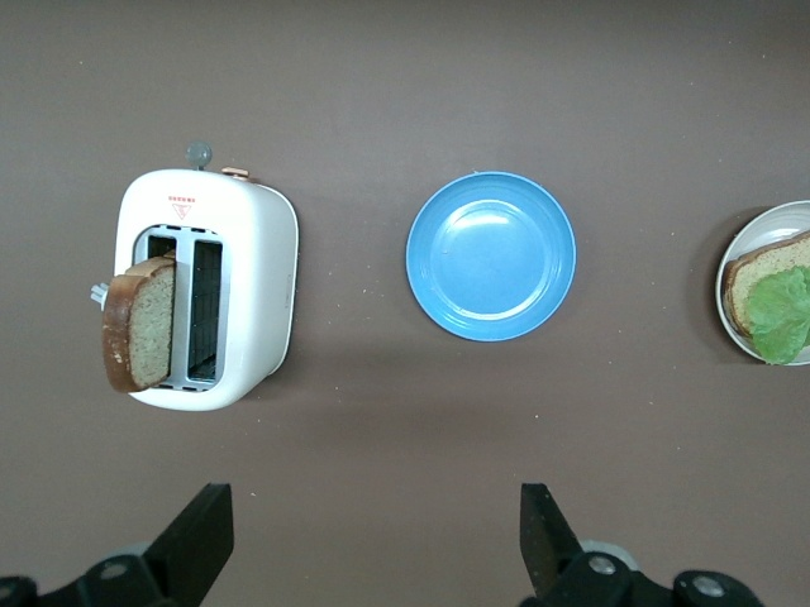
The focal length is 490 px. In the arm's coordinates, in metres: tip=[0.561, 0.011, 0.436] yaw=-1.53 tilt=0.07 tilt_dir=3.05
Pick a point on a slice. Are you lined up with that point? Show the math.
Slice: at (139, 306)
Going straight down, the gripper lands at: (404, 303)
Gap right in the picture ≈ -0.204 m
Gap up in the picture ≈ 0.033 m
Picture right, in the arm's axes = (cos(yaw), sin(yaw)) = (cos(-1.53), sin(-1.53)) = (0.041, -0.999)
Picture up, in the arm's axes = (-sin(yaw), cos(yaw)) = (0.999, 0.041)
Move = gap right · picture right + gap up · picture up = -0.204 · (0.041, -0.999) + 0.033 · (0.999, 0.041) = (0.025, 0.205) m
Target = tip + move = (0.561, 0.011) + (0.025, 0.205) = (0.586, 0.216) m
Length of the move = √(0.025² + 0.205²) = 0.207 m
Lined up (within 0.02 m)? 0.207 ≥ 0.02, so no
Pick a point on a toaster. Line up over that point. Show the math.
Toaster: at (229, 228)
Going straight down, the gripper lands at: (404, 303)
Gap right in the picture ≈ -0.149 m
Gap up in the picture ≈ 0.093 m
Picture right, in the arm's axes = (cos(yaw), sin(yaw)) = (cos(-1.53), sin(-1.53)) = (0.041, -0.999)
Picture up, in the arm's axes = (-sin(yaw), cos(yaw)) = (0.999, 0.041)
Move = gap right · picture right + gap up · picture up = -0.149 · (0.041, -0.999) + 0.093 · (0.999, 0.041) = (0.087, 0.153) m
Target = tip + move = (0.561, 0.011) + (0.087, 0.153) = (0.648, 0.164) m
Length of the move = √(0.087² + 0.153²) = 0.176 m
Already lined up (within 0.02 m)? 0.176 ≥ 0.02, so no
